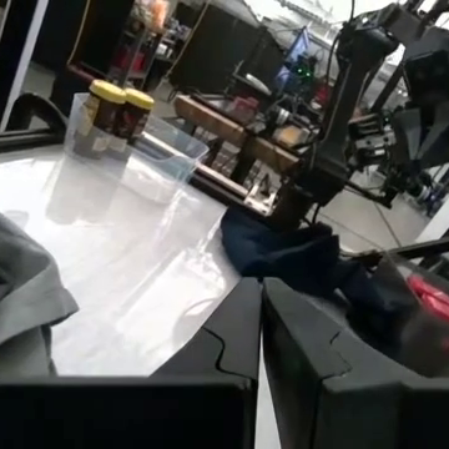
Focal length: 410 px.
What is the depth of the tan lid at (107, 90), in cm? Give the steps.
Real size ≈ 4.7 cm
Opposite edges: (93, 83), (125, 100)
Apparent size = √((125 − 93)² + (100 − 83)²) = 36 px
Distance from the camera = focal length × real size ÷ apparent size = 410 × 4.7 ÷ 36 = 53.5 cm
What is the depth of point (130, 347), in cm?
31.7
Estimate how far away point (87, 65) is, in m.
3.491
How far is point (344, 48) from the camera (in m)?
0.698
